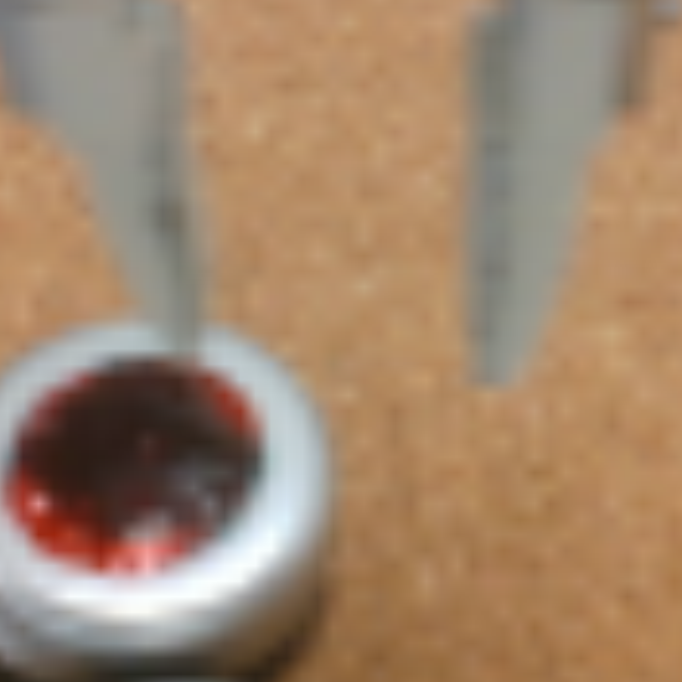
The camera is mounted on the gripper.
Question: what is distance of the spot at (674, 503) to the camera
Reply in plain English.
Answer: 32.0 centimeters or so.

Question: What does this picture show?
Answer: It shows a blurry close-up of two gripper fingers and a round silver object with a dark red centre on a tan, speckled surface.

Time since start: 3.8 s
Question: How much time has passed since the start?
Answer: 3.8 seconds have passed since the start.

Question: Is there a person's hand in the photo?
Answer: No, there is no hand in view.

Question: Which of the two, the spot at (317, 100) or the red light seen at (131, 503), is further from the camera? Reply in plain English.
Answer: I'd go with the spot at (317, 100).

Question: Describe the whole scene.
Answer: Two grey, tapered gripper fingers reach down from the top of the picture over a tan, speckled surface that looks like cork. At the lower left is a round, shiny silver object with a dark and red glossy centre. The picture is quite blurry.

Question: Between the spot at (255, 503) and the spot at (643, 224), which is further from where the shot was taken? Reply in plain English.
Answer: It would be the spot at (643, 224).

